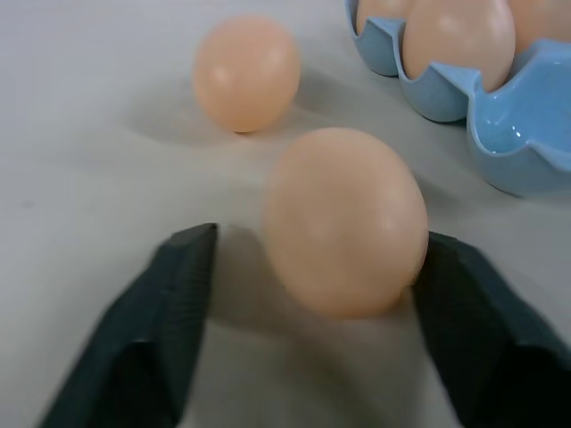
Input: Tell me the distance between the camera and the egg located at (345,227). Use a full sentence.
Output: Judging by eye, the egg located at (345,227) is 0.075 m from the camera.
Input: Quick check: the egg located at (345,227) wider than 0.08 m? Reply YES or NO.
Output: NO.
